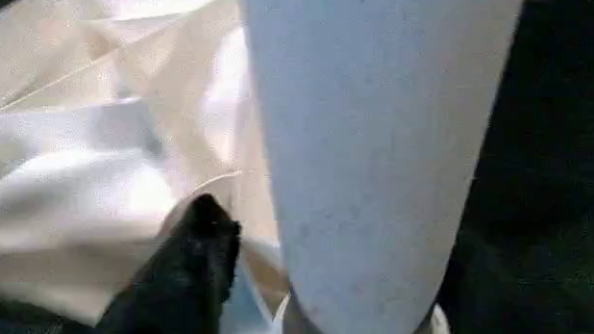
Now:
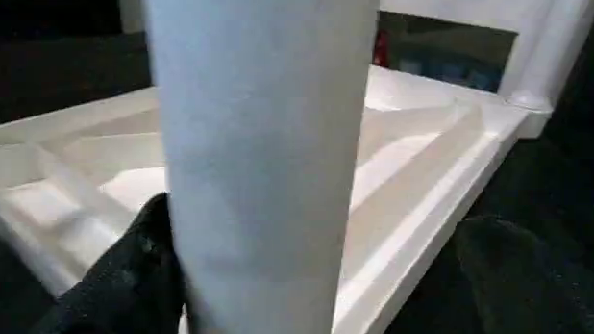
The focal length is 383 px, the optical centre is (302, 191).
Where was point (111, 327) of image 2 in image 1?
on the gripper
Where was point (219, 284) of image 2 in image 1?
moved
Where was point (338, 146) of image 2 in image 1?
moved
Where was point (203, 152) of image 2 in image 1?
moved
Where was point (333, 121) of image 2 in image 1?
moved
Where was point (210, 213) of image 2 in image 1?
moved
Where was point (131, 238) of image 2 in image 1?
on the gripper
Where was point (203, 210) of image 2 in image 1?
moved
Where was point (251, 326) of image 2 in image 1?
moved
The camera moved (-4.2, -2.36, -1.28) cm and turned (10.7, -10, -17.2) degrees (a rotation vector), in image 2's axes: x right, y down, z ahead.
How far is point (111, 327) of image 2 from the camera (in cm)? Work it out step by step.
Match in image 1: it moves with the camera, so can't triangulate
Estimated depth ≈ 6.0 cm
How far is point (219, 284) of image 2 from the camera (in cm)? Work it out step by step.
Match in image 1: it moved, so can't triangulate
Estimated depth ≈ 7.8 cm
